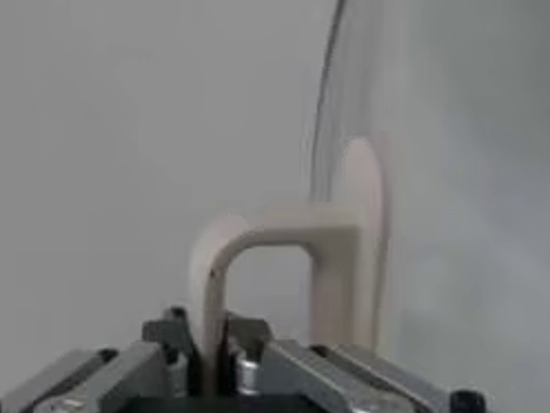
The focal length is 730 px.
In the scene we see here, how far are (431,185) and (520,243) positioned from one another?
95 mm

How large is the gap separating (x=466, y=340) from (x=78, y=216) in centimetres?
30.6

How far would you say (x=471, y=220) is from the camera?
394mm

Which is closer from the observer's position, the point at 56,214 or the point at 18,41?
the point at 18,41

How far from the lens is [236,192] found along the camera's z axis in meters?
0.589

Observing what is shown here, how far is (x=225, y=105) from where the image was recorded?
22.21 inches

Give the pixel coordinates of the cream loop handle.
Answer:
[300,263]

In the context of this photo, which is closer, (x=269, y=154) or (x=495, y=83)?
(x=495, y=83)

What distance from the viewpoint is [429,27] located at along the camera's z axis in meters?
0.430

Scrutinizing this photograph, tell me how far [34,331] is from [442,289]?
335 millimetres

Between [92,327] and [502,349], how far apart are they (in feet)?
1.136

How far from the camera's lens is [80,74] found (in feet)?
1.741

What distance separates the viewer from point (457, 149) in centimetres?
40.6

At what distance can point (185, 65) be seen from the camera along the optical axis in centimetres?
54.7

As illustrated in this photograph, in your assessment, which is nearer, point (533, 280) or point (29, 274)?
point (533, 280)

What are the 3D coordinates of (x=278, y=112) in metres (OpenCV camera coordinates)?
(0.001, -0.074, 0.576)

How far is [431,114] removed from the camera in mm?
434

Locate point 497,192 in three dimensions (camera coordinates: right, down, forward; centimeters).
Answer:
(10.3, -0.7, 36.7)
